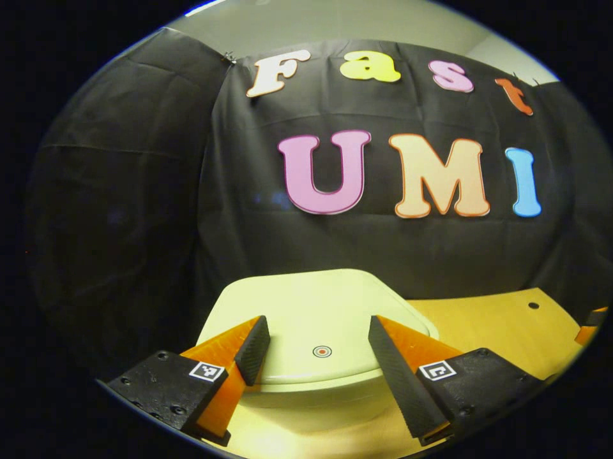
Looking at this photo, is the point at (447, 329) farther from the camera than the point at (175, 137)? Return JSON.
Answer:
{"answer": false}
Estimate depth: the point at (365, 258). I need it in cm. No need to be exact. Return JSON.
Answer:
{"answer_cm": 62}
From the camera's point of view, is the point at (271, 225) more than 39 centimeters away? Return JSON.
Answer:
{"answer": true}
